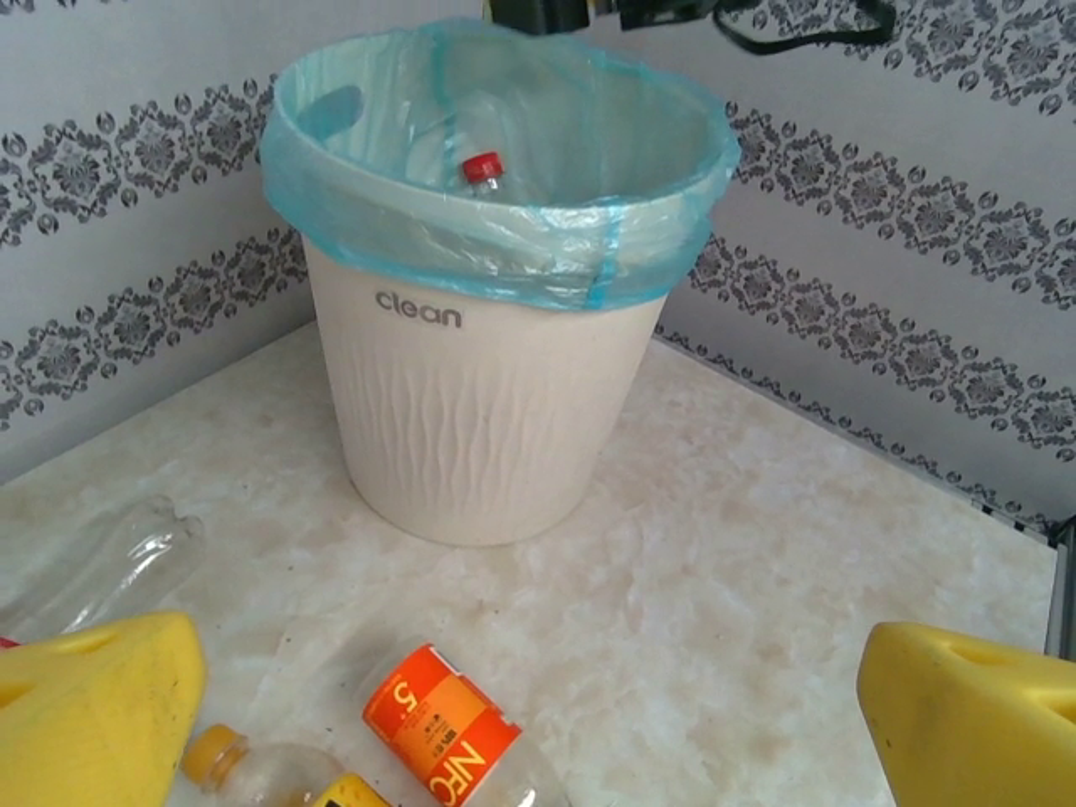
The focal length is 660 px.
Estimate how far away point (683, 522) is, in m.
0.559
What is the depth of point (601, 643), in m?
0.471
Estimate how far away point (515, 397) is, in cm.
38.8
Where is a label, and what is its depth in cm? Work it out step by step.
Location: (427, 713)
Endpoints: (390, 675), (487, 773)
Apparent span = √((487 - 390)² + (773 - 675)²) = 138 px
Real span ≈ 7.4 cm
Distance = focal length × real span / apparent span = 660 × 7.4 / 138 = 35.4 cm
